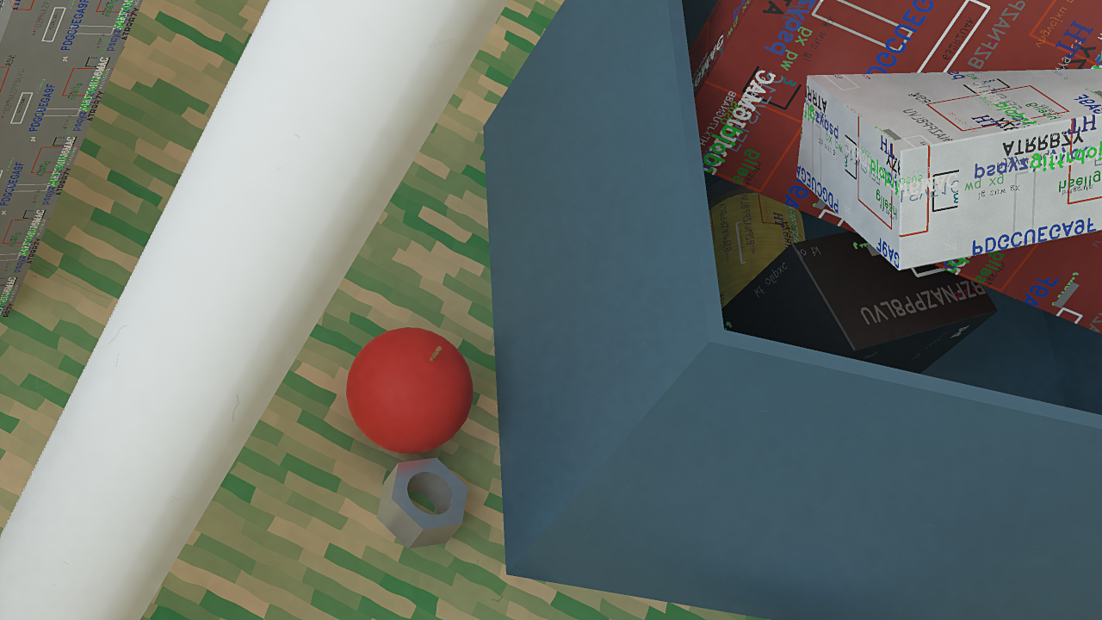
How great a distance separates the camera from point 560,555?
3.535ft

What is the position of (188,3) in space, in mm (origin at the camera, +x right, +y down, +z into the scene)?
(-206, -175, 1220)

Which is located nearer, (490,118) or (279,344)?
(279,344)

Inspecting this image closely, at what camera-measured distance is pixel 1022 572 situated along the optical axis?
112.0 cm

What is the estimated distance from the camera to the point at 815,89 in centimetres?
105.2

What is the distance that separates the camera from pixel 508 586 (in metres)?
1.086

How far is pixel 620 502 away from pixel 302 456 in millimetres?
165

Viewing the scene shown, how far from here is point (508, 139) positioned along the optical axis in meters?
1.220

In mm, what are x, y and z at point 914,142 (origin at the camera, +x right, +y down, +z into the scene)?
(166, -76, 975)

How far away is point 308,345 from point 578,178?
0.166 meters

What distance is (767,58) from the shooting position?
1.055m

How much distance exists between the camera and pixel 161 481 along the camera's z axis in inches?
26.50

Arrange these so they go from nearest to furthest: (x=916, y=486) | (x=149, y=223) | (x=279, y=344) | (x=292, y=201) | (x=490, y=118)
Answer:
(x=292, y=201), (x=279, y=344), (x=916, y=486), (x=149, y=223), (x=490, y=118)

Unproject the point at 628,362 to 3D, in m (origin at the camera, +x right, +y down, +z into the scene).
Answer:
(0.036, 0.025, 1.005)

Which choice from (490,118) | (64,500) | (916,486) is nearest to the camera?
(64,500)

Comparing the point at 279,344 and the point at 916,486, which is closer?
the point at 279,344

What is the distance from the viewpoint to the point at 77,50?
0.891 meters

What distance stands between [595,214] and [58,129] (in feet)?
0.919

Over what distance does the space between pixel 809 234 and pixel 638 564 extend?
320 millimetres

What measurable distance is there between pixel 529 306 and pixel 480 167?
140 mm

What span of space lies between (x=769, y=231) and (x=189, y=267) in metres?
0.647

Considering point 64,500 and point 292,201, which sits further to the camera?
point 64,500

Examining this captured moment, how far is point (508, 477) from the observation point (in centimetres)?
111.4
